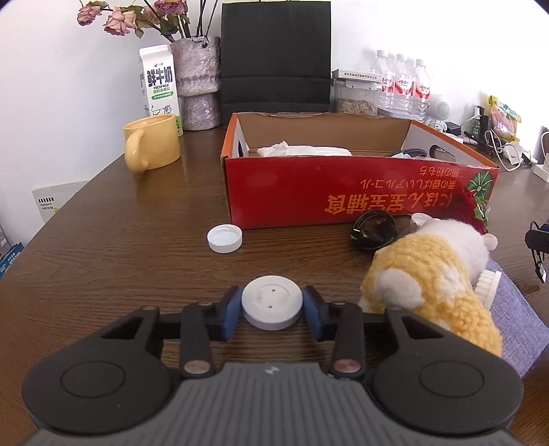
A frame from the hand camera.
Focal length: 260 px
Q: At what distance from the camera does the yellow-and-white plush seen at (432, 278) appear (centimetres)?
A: About 9.8cm
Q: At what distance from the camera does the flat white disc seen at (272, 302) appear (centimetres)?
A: About 14.8cm
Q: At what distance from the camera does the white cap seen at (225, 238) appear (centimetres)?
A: About 21.5cm
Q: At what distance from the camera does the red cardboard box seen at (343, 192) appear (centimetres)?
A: About 21.9cm
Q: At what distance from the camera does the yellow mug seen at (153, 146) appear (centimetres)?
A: About 35.8cm
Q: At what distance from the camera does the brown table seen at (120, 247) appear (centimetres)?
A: About 21.9cm
